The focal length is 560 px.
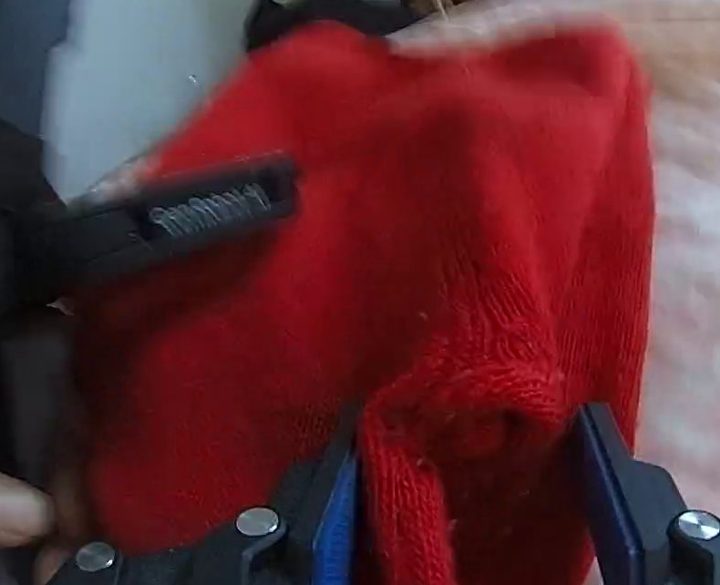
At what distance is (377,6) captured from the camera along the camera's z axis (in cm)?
140.0

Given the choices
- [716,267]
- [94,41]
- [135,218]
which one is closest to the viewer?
[135,218]

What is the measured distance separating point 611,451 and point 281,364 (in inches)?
2.82

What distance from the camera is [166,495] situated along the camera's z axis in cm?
11.9

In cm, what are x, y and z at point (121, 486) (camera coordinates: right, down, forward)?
(-6.0, 4.7, 12.3)

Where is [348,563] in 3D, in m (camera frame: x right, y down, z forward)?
(-0.004, 0.045, 0.087)

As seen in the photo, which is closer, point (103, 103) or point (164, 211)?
point (164, 211)

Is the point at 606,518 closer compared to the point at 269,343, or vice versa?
the point at 606,518

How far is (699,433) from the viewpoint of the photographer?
116 millimetres

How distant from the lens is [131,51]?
4.829 ft

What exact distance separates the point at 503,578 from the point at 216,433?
69 millimetres

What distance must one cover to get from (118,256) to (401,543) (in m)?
0.083

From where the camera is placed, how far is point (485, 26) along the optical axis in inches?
12.33

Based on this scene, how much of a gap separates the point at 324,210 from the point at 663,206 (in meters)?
0.114

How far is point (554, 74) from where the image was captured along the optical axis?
161mm

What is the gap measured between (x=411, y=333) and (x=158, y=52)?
1.708m

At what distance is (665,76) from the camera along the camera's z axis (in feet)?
0.701

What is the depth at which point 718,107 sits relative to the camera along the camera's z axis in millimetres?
194

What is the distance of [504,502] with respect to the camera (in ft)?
0.320

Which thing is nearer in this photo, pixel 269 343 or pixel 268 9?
pixel 269 343

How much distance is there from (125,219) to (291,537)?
0.254 feet

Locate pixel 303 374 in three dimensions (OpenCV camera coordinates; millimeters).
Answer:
(-13, 18, 120)

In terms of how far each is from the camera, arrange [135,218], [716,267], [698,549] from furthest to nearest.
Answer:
[716,267]
[135,218]
[698,549]
